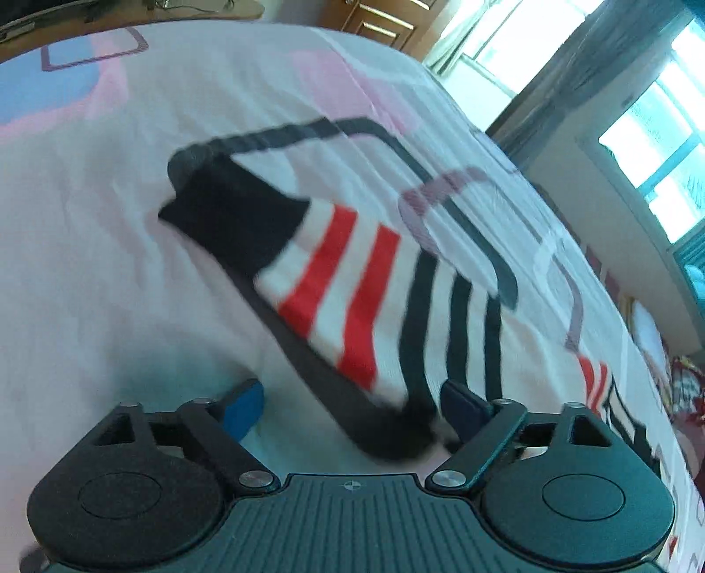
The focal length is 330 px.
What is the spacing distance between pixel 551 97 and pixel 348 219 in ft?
5.826

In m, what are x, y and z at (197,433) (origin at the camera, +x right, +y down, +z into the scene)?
(-0.041, 0.034, 0.075)

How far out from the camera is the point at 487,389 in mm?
207

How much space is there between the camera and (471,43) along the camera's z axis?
243.8 cm

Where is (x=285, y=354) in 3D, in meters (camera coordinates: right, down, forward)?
(-0.031, 0.023, 0.147)

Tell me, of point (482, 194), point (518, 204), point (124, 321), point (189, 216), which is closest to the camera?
point (124, 321)

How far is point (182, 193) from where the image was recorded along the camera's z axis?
15.8 cm

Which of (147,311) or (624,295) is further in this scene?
(624,295)

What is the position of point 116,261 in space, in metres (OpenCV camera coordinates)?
(-0.111, -0.020, 0.124)

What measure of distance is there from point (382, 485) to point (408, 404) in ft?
0.335

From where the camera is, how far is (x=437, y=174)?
1.047 feet

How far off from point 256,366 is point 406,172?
0.232 meters

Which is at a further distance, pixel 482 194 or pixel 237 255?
pixel 482 194

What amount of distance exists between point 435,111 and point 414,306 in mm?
363

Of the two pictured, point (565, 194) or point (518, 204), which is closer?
point (518, 204)

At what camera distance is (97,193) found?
5.12 inches

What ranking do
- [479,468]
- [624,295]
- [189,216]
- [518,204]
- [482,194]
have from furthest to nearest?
[624,295] > [518,204] > [482,194] > [189,216] > [479,468]

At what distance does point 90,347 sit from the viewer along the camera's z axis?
101 millimetres

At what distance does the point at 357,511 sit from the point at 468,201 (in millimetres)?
334

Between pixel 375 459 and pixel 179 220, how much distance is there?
15.5 centimetres

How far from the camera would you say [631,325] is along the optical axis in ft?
3.871

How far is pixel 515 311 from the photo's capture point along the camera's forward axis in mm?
270

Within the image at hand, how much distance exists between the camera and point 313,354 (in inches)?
6.04
